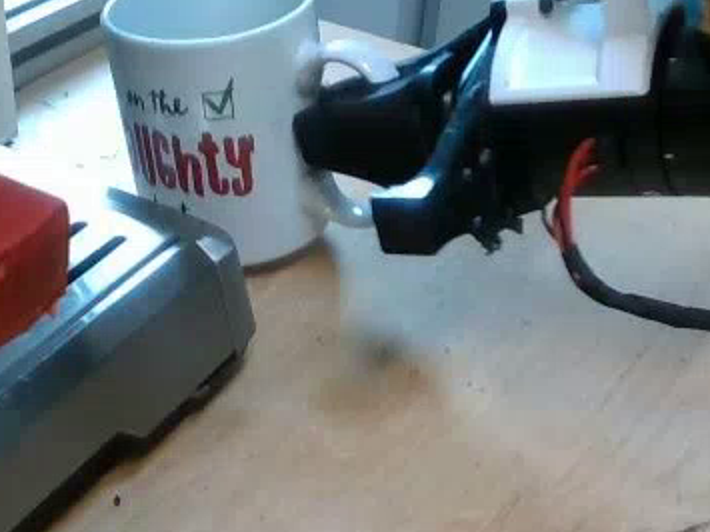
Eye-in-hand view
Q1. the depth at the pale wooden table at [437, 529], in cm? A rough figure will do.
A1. Approximately 38 cm

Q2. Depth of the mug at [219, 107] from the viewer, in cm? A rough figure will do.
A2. Approximately 44 cm

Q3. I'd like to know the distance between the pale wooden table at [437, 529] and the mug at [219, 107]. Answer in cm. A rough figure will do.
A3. Approximately 17 cm

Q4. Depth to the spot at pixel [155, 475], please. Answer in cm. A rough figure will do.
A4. Approximately 39 cm

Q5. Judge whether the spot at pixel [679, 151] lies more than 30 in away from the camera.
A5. No

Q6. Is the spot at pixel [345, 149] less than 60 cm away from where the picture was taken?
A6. Yes

